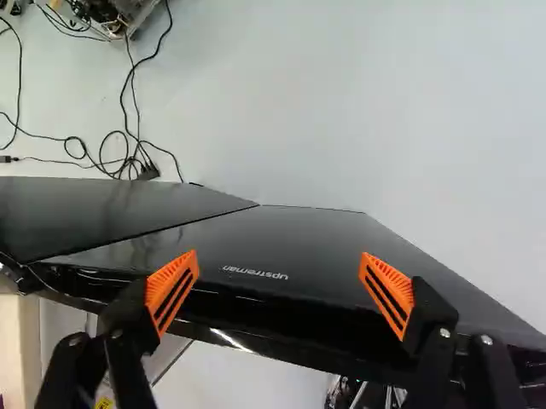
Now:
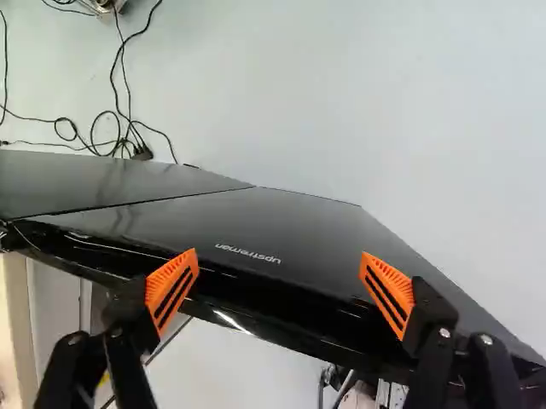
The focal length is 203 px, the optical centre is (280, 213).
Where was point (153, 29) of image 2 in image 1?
[163, 53]
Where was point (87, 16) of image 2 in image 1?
[99, 42]
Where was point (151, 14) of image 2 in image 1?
[161, 40]
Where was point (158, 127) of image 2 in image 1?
[165, 147]
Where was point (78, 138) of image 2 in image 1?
[87, 156]
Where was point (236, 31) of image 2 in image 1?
[241, 57]
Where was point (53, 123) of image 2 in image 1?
[63, 141]
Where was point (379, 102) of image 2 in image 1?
[380, 123]
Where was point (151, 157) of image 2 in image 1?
[158, 175]
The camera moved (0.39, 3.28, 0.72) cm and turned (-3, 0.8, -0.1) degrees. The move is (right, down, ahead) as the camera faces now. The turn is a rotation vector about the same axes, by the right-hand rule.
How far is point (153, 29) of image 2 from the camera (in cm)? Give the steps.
Same point in image 1: (163, 53)
Lens distortion: small
Corrected for the turn = (163, 53) rotated by (3, -0.8, 0.1) degrees = (154, 33)
Parallax in y = 33 - 29 = 4 px, too small to triangulate
Depth by eye ≈ 94.2 cm
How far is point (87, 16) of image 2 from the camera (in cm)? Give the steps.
Same point in image 1: (99, 42)
Lens distortion: too large to triangulate
Depth by eye ≈ 100.8 cm
